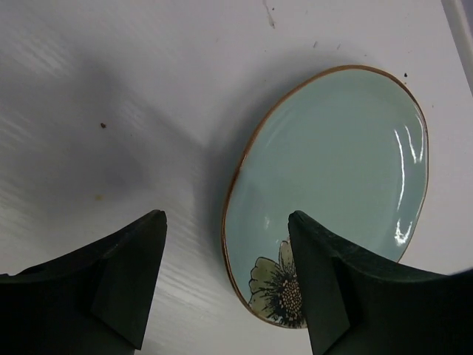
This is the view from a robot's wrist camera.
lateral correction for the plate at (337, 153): right
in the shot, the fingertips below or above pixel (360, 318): above
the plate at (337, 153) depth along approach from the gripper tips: 7.3 centimetres
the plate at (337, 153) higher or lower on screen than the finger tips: higher
